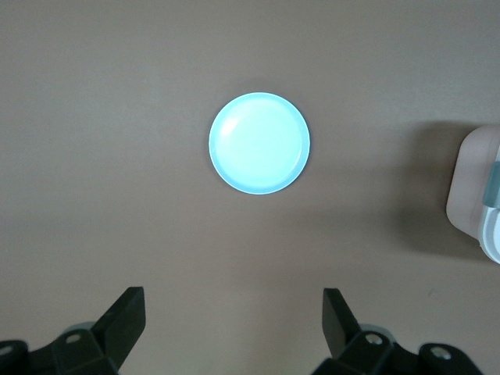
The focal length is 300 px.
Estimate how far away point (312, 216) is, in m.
0.59
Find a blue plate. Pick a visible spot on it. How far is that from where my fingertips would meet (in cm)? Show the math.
Where the fingertips would meet: at (233, 305), depth ≈ 16.4 cm
Blue plate: at (259, 144), depth ≈ 56.7 cm
Forward = object depth − fingertip depth = 56.7 − 16.4 = 40.3 cm
Right of the fingertips ≈ 2.4 cm
Down from the fingertips ≈ -15.0 cm
Straight-line distance = √(forward² + right² + down²) = √(40.3² + 2.4² + (-15.0)²) = 43.1 cm
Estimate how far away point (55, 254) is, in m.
0.63
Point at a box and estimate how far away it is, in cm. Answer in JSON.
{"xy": [473, 195], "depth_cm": 48.2}
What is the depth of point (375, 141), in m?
0.56
